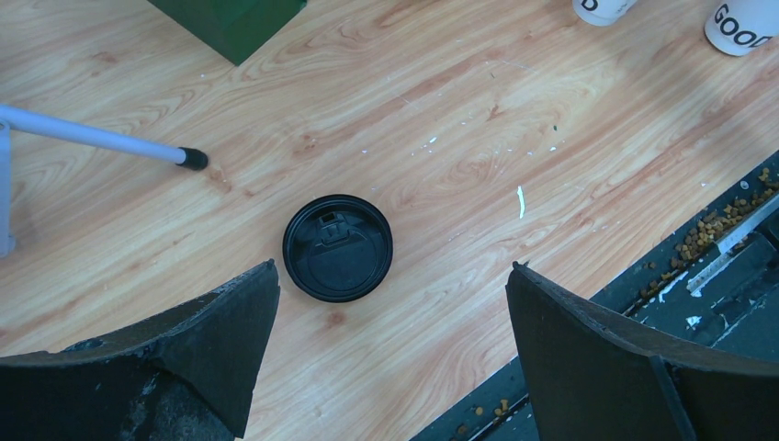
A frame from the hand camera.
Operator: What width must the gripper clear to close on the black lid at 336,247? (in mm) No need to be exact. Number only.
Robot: 92
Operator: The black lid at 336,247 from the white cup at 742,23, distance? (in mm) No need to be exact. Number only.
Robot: 492
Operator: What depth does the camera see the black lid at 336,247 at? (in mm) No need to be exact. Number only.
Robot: 344
